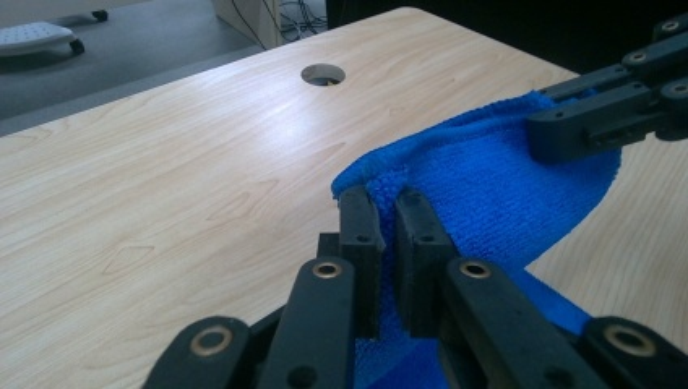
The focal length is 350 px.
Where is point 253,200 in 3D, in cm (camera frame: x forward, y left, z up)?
(26.4, 6.8, -0.4)

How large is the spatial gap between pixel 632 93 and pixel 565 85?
0.025m

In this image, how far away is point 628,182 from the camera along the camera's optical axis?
11.88 inches

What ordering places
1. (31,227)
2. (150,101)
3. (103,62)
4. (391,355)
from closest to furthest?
1. (391,355)
2. (31,227)
3. (150,101)
4. (103,62)

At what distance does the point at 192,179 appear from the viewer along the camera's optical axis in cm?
27.5

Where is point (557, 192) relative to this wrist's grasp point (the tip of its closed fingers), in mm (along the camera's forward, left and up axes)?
(24, -74, 8)

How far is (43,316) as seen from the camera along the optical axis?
0.648 feet

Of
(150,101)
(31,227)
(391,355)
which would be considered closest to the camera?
(391,355)

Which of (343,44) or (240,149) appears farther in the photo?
(343,44)

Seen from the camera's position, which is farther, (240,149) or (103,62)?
(103,62)

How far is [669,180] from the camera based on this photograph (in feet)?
1.004

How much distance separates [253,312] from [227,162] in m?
0.133

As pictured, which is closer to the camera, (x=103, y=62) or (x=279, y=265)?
(x=279, y=265)

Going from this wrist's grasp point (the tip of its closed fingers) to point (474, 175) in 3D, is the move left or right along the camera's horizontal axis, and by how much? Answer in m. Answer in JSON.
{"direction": "right", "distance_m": 0.034}

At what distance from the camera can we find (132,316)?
0.657 feet

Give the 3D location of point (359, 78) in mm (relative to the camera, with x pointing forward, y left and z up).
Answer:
(392, -17, 129)

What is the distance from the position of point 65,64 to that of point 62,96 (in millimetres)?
248

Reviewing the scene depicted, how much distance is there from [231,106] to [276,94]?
0.157 ft

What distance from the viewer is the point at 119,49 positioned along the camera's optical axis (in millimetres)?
1550

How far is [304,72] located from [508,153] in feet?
1.013

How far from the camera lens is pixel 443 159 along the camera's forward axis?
0.383ft

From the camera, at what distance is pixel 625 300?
0.225 meters

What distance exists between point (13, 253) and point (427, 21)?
52.6 centimetres

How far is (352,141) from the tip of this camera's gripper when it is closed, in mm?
210

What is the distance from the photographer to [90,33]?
5.367 feet

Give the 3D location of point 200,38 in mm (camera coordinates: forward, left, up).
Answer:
(1670, 688, 748)

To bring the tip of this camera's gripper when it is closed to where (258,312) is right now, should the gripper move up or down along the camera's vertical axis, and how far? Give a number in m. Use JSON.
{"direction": "down", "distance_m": 0.062}
